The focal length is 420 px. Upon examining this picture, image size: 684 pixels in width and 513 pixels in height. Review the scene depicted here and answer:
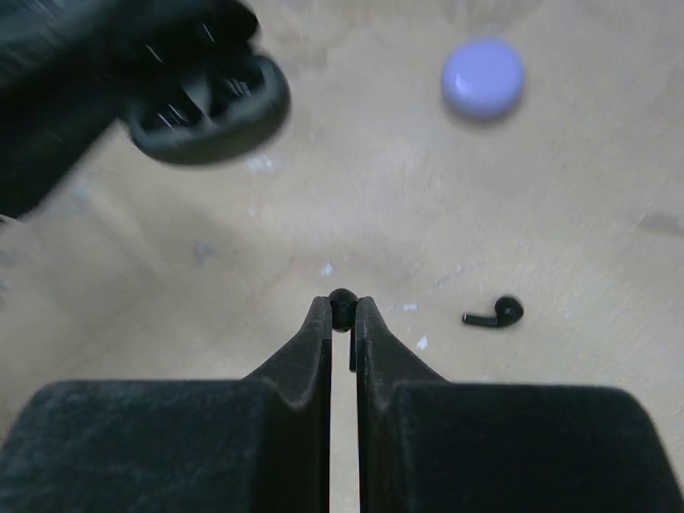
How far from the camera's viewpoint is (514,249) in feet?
0.801

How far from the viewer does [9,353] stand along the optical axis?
0.278m

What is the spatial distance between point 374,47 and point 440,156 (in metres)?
0.094

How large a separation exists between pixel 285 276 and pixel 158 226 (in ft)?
0.320

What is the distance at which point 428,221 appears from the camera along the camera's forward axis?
0.837 ft

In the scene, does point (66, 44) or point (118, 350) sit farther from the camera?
point (118, 350)

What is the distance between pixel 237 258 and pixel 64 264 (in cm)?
12.7

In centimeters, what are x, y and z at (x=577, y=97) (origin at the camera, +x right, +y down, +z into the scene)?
(14.2, -10.2, 25.8)

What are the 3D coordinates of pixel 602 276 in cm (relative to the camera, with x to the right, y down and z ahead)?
(14.2, 0.8, 23.4)

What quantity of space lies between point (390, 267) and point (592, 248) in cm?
11.6

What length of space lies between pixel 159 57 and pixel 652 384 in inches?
10.47

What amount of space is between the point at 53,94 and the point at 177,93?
3.4cm

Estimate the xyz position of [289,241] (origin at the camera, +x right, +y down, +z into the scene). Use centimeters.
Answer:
(-3.8, -1.3, 26.6)

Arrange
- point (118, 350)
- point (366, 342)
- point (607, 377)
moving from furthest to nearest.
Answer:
1. point (118, 350)
2. point (607, 377)
3. point (366, 342)

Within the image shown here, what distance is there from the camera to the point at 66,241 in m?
0.290

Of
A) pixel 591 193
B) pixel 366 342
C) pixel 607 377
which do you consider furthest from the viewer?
pixel 591 193

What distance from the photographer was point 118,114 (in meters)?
0.128

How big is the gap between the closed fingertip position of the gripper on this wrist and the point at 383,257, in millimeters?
109

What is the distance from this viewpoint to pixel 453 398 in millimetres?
34

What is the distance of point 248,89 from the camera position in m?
0.119

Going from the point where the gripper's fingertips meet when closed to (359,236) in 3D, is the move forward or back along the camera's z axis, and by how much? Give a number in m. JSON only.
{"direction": "forward", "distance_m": 0.110}

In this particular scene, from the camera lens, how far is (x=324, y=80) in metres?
0.287

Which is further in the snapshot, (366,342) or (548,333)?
(548,333)

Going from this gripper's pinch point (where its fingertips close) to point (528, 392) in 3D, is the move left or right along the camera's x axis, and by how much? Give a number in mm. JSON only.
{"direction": "right", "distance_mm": 16}

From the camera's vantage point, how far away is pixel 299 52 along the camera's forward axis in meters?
0.295

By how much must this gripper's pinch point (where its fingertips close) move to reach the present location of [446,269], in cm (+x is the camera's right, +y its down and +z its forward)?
(5.8, -1.1, 9.8)

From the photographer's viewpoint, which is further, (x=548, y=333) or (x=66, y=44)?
(x=548, y=333)
